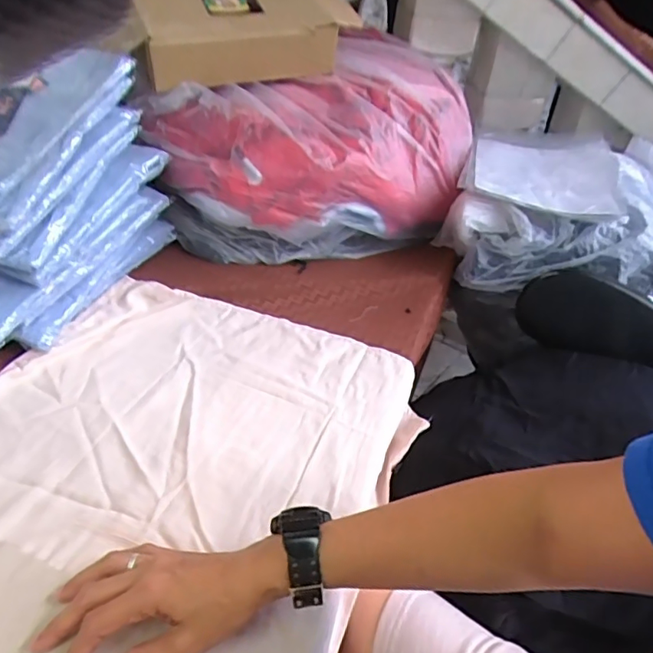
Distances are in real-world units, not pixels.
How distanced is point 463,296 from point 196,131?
47.9 centimetres

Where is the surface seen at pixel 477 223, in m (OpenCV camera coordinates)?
(0.220, -0.150, 0.753)

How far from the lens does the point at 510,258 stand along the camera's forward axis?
77.1cm

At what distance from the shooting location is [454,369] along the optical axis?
1370mm

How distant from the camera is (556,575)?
1.164 ft

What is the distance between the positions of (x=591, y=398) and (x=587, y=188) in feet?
1.19

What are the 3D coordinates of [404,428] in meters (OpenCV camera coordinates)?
(0.101, 0.132, 0.674)

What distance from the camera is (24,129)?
1.893ft

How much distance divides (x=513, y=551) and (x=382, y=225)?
54.1 centimetres

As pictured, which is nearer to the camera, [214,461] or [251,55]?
[214,461]

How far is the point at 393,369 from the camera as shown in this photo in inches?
26.19

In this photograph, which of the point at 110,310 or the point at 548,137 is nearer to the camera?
the point at 110,310

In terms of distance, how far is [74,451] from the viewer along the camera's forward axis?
0.53 m

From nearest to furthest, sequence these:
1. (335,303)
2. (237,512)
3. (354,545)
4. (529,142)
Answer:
1. (354,545)
2. (237,512)
3. (335,303)
4. (529,142)

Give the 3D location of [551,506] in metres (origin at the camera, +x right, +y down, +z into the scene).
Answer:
(0.150, 0.120, 0.344)

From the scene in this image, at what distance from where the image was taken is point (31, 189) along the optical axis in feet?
1.79

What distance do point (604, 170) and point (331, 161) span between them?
0.49m

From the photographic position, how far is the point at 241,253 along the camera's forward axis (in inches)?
31.03

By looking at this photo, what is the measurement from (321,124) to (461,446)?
467 mm

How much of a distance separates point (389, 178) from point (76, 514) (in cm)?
56.8

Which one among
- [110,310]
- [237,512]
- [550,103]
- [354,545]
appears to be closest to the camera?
[354,545]

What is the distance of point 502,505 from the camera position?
1.190 feet

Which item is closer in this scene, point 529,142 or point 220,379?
point 220,379
